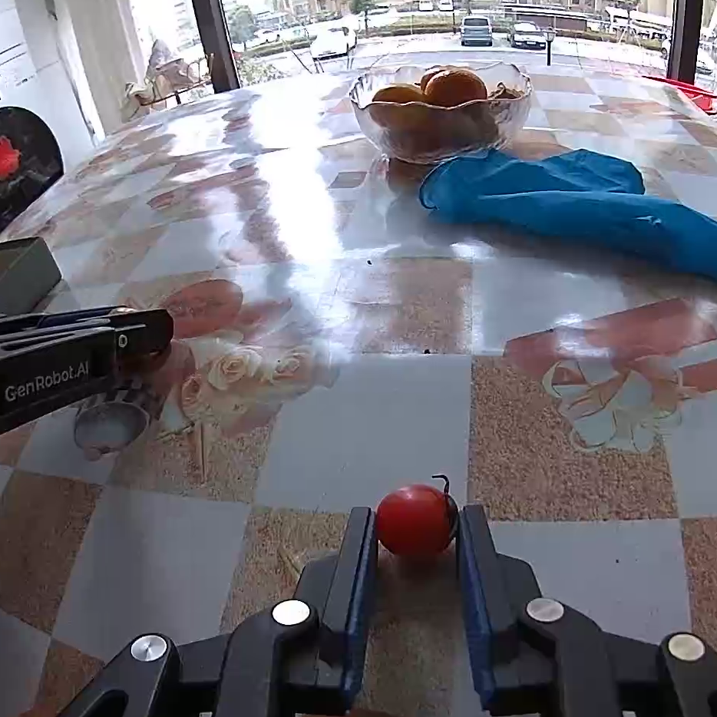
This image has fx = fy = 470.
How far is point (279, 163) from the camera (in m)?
0.31
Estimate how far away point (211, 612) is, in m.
0.12
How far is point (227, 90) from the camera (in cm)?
141.1
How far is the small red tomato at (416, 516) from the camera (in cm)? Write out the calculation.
True size ≈ 1.9 cm
Opposite edges: (416, 484), (416, 557)
Size in the image = 557 - 484 = 73 px
Depth = focal length * true size / size in the image = 470 * 1.9 / 73 = 12.2 cm
